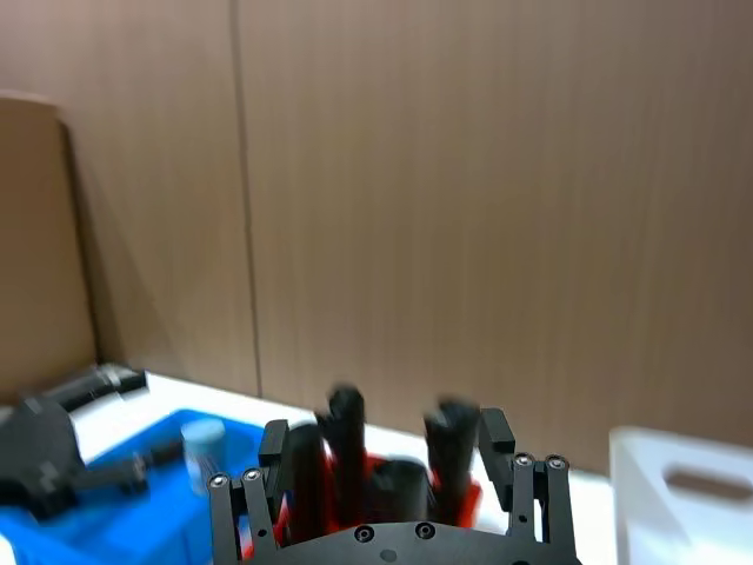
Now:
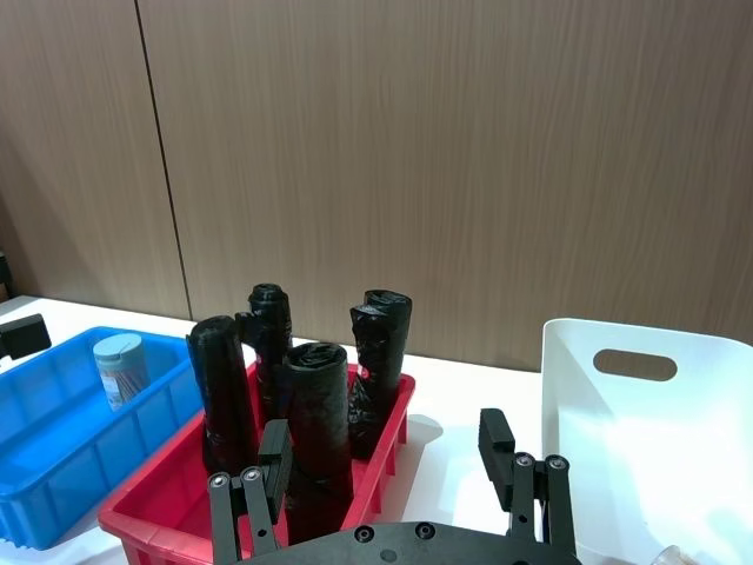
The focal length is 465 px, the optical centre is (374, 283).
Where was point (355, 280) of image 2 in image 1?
[422, 375]
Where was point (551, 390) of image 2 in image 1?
[621, 504]
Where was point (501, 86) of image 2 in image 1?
[566, 207]
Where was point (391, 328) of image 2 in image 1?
[461, 437]
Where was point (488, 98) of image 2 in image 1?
[553, 216]
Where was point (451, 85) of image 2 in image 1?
[517, 204]
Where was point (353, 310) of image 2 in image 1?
[428, 420]
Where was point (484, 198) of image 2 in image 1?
[548, 306]
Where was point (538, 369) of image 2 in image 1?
[603, 475]
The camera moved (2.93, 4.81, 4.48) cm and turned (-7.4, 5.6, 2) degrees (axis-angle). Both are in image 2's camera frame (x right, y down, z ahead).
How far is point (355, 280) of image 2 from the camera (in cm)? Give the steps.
In image 1: (422, 375)
Lens distortion: small
Corrected for the turn = (422, 375) rotated by (7.4, -5.6, -2) degrees = (378, 313)
Parallax in y = 313 - 280 = 33 px
Pixels from centre = 313 - 283 = 30 px
Depth = (focal length * move down - pixels from centre * move ahead) / parallax = (465 * 4.81 - 30 * 4.48) / 33 = (2236.65 - 134.4) / 33 = 2102.25 / 33 = 63.7 cm
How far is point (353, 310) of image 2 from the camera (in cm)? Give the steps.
In image 1: (428, 420)
Lens distortion: small
Corrected for the turn = (428, 420) rotated by (7.4, -5.6, -2) degrees = (385, 355)
Parallax in y = 355 - 310 = 45 px
Pixels from centre = 355 - 283 = 72 px
Depth = (focal length * move down - pixels from centre * move ahead) / parallax = (465 * 4.81 - 72 * 4.48) / 45 = (2236.65 - 322.56) / 45 = 1914.09 / 45 = 42.5 cm
